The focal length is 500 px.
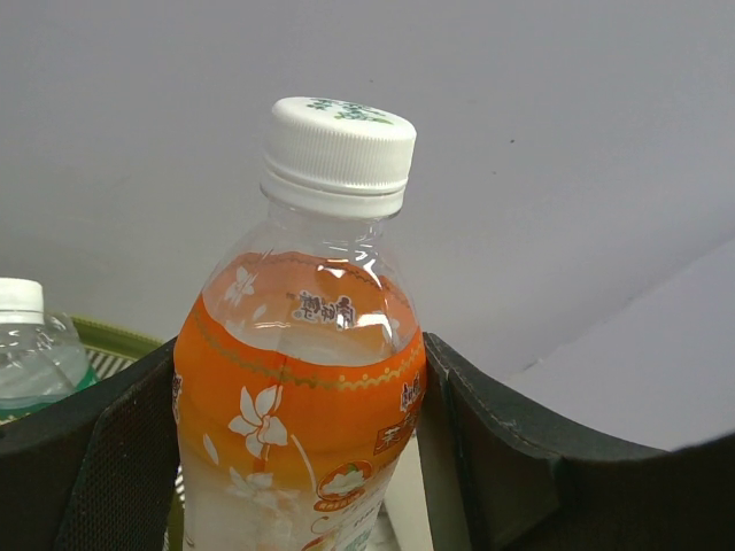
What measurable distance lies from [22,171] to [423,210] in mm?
284

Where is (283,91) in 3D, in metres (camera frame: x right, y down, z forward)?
(-0.048, -0.104, 0.279)

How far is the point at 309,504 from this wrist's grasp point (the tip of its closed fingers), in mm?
49

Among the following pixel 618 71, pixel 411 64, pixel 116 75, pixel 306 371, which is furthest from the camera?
pixel 618 71

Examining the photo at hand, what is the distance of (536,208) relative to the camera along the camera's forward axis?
49.0cm

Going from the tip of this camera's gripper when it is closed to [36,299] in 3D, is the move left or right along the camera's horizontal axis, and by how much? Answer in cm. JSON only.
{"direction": "left", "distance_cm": 10.0}

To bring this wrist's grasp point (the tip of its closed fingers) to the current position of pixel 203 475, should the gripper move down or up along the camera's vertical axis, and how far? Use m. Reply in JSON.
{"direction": "down", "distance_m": 0.025}

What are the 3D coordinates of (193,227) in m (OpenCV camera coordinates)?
(-0.118, -0.032, 0.330)

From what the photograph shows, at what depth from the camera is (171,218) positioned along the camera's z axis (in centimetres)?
31.6

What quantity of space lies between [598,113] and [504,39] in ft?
0.452

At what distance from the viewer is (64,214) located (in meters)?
0.280

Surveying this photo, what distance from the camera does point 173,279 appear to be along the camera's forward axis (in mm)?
362

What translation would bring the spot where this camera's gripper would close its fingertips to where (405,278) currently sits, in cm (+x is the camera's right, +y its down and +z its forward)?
(5.6, -1.7, 35.0)

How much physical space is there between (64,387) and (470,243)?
0.393 metres

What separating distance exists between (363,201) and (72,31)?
0.197 meters

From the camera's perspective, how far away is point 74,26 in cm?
21.2

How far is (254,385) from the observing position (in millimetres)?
97

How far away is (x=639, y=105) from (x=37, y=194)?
445 millimetres

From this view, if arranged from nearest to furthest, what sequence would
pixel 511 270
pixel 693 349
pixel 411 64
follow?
pixel 411 64 < pixel 511 270 < pixel 693 349

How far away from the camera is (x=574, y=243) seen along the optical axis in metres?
0.591

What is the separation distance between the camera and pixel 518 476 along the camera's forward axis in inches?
2.71

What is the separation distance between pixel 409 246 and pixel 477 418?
370mm

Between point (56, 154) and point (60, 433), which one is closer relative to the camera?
point (60, 433)

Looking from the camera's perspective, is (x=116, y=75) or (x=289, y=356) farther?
(x=116, y=75)

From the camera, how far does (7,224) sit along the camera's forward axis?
270mm

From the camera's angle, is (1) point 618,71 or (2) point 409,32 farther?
(1) point 618,71

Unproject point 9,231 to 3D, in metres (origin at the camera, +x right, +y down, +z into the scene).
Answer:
(-0.210, -0.026, 0.274)
